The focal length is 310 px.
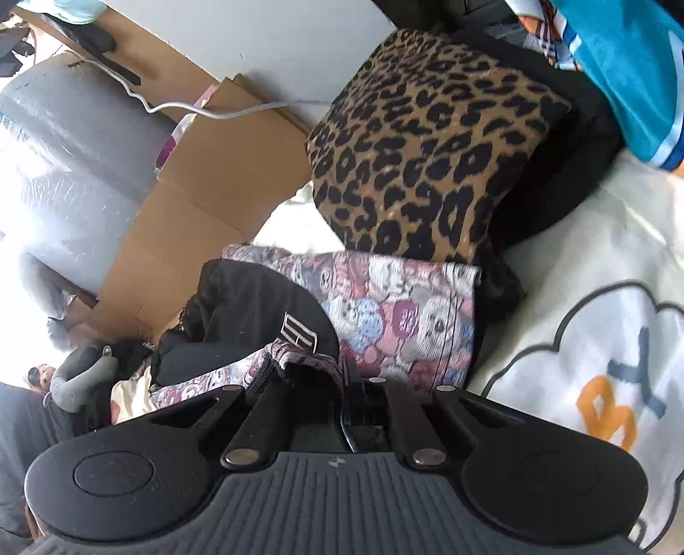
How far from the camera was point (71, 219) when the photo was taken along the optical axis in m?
0.558

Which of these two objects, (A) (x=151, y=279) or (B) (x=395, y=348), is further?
(A) (x=151, y=279)

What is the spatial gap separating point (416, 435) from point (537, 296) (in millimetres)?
137

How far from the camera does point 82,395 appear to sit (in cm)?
62.5

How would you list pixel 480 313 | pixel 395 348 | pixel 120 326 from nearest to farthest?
pixel 480 313 < pixel 395 348 < pixel 120 326

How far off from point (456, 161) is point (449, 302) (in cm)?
8.1

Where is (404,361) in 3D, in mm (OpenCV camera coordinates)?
(40, 44, 189)

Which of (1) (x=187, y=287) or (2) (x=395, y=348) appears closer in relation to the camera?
(2) (x=395, y=348)

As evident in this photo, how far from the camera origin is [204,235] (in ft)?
1.879

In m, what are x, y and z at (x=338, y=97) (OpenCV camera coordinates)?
(0.000, -0.249, 0.360)

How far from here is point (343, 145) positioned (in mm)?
239

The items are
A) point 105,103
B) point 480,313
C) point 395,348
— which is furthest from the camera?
point 105,103

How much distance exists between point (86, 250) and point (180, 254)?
31.7 cm

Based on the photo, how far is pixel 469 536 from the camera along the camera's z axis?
1.40 inches

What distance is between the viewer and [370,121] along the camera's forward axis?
0.227m

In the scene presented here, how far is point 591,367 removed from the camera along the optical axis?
11.7 cm

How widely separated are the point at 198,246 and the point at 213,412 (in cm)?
59.2

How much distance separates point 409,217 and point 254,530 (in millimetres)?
187

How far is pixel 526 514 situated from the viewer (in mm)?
37

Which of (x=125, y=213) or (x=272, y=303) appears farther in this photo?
(x=125, y=213)

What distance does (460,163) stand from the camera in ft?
0.525

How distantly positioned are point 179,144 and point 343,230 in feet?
1.158

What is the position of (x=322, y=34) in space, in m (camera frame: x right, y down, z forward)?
(-0.022, -0.341, 0.324)
